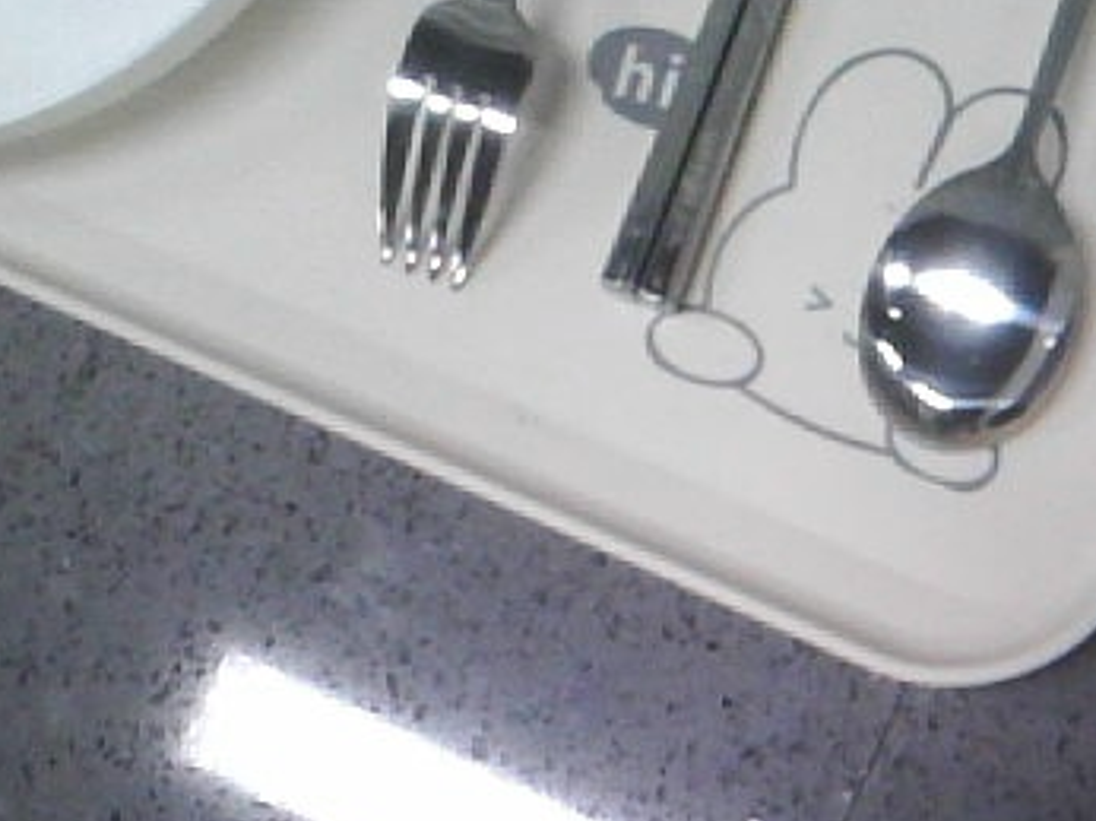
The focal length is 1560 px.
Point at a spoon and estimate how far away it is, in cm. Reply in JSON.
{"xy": [970, 296], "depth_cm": 26.3}
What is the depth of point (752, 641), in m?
0.274
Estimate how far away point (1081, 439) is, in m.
0.270
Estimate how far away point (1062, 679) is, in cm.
26.7
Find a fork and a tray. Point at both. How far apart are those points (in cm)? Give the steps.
Fork: pixel (457, 87), depth ~ 27.6 cm
Tray: pixel (711, 445), depth ~ 27.8 cm
Gap in the image plane ~ 7.7 cm
Depth gap = 27.8 - 27.6 = 0.2 cm
Straight-line distance = sqrt(gap in the image plane**2 + depth gap**2) = sqrt(7.7**2 + 0.2**2) = 7.7 cm
